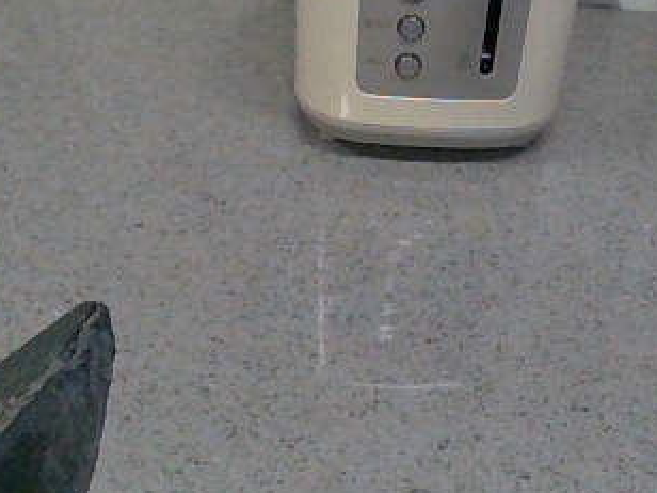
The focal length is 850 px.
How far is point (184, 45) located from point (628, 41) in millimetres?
336

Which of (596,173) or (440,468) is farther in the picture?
(596,173)

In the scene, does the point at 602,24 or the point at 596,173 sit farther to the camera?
the point at 602,24

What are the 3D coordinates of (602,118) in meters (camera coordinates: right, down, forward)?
(0.176, -0.082, 0.533)

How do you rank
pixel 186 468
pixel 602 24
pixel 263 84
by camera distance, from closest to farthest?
pixel 186 468 → pixel 263 84 → pixel 602 24

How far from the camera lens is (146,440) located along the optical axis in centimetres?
32.5

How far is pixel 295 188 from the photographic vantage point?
46.1 centimetres

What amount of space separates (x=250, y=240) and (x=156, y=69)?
20.0cm

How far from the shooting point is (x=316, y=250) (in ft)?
1.374

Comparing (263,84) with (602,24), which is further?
(602,24)

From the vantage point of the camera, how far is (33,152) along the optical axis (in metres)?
0.483

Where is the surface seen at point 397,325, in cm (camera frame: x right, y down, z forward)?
(3.1, 3.4, 37.7)

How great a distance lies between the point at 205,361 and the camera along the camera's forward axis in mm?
357

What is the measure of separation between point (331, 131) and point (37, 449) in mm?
400

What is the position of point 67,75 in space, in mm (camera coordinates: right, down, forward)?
(-171, -112, 561)

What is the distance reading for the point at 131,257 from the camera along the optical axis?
1.349 ft

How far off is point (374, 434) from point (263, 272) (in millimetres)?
107

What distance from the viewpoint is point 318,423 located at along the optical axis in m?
0.333

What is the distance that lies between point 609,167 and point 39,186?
1.042 ft

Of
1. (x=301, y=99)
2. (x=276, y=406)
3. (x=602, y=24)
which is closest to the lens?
(x=276, y=406)

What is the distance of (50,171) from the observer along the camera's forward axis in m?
0.470

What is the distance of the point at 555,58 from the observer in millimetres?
444

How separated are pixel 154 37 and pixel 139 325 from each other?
30.1 centimetres
